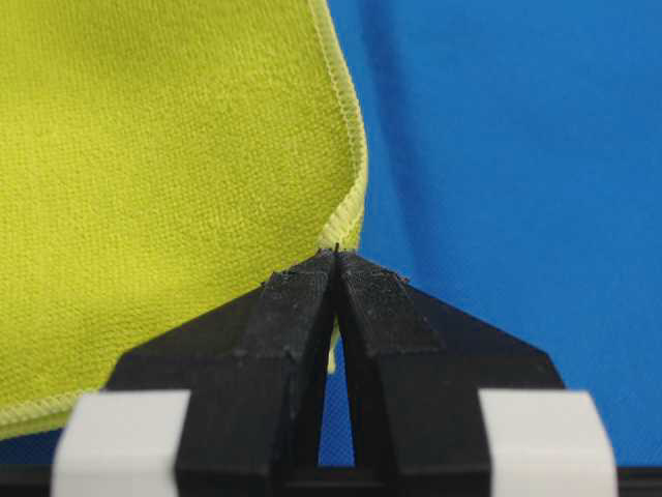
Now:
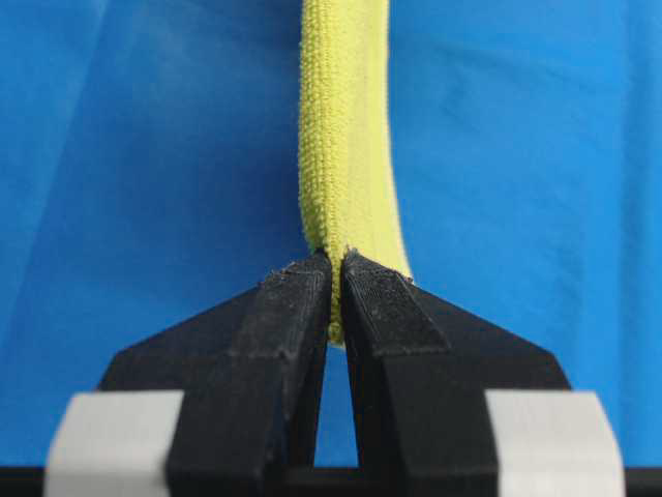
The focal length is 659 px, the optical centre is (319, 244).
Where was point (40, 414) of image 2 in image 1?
out of view
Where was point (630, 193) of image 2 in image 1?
[377, 32]
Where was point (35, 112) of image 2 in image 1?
out of view
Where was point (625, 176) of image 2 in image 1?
[366, 14]
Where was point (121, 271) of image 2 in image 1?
out of view
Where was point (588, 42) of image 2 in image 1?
out of view
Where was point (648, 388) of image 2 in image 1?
[458, 273]
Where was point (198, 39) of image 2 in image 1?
out of view
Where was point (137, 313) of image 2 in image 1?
out of view
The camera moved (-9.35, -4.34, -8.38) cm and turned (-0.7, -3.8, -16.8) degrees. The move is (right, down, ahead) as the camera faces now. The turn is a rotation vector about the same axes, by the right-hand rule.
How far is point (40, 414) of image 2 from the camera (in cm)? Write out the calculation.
Match in image 1: out of view, so can't triangulate
Depth: about 28.0 cm
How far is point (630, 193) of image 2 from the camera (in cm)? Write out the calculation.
Match in image 1: (377, 32)
Lens distortion: small
Without the rotation = (377, 32) rotated by (0.7, 3.8, 16.8) degrees = (482, 53)
Shift in x = 482 - 630 = -148 px
Pixels from centre = 482 - 319 = 163 px
Depth = (focal length * move right - pixels from centre * move ahead) / shift = (659 * (-9.35) - 163 * (-8.38)) / (-148) = (-6161.65 - (-1365.94)) / (-148) = -4795.71 / (-148) = 32.4 cm
